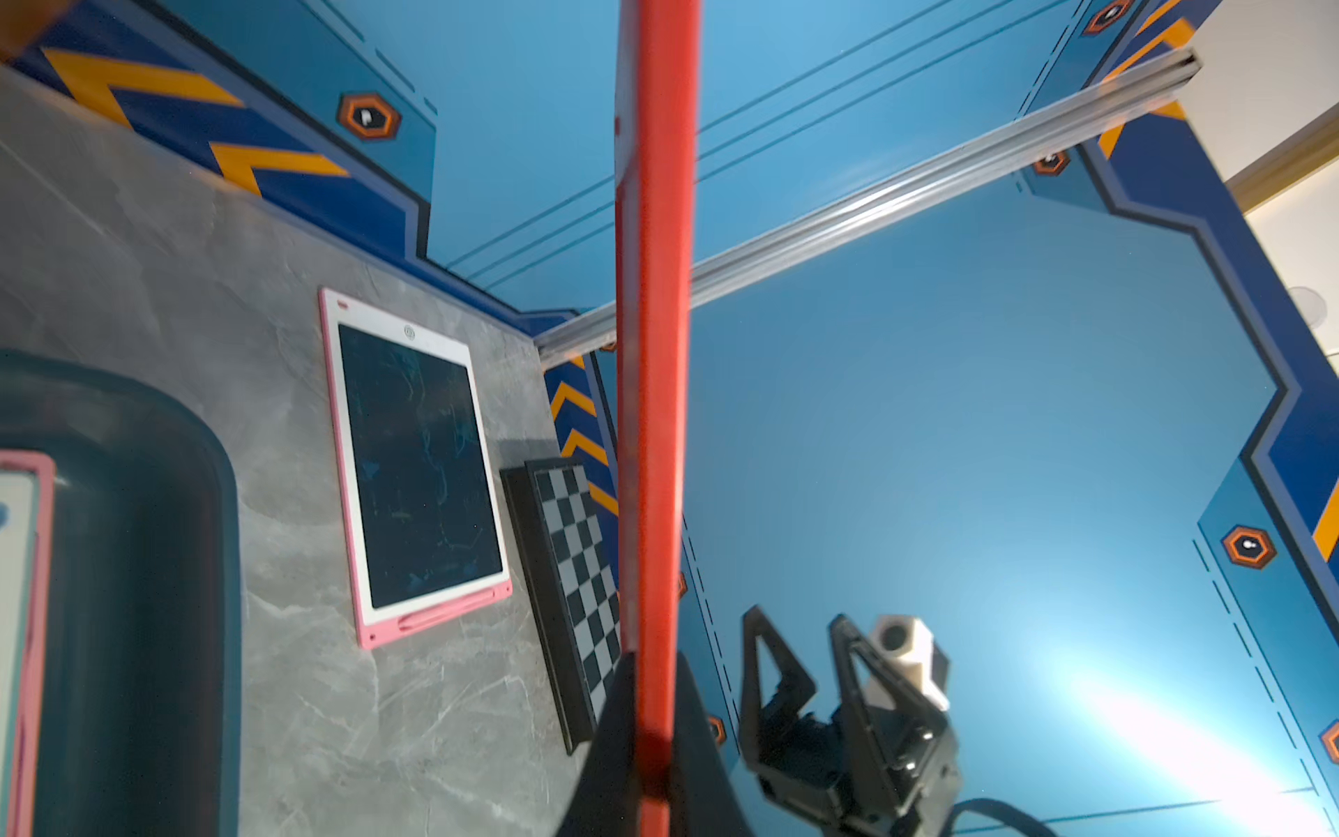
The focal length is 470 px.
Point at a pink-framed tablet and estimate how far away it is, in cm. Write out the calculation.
Position in the image: (429, 568)
Opposite edges: (400, 318), (435, 624)
Size in the image = √((435 − 400)² + (624 − 318)²) = 308 px
Real size ≈ 28.4 cm
Depth = focal length × real size ÷ size in the image = 470 × 28.4 ÷ 308 = 43.3 cm
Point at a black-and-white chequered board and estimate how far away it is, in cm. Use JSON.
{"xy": [565, 489], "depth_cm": 63.8}
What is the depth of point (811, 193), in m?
0.650
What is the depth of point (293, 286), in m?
0.387
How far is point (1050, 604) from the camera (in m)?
0.581
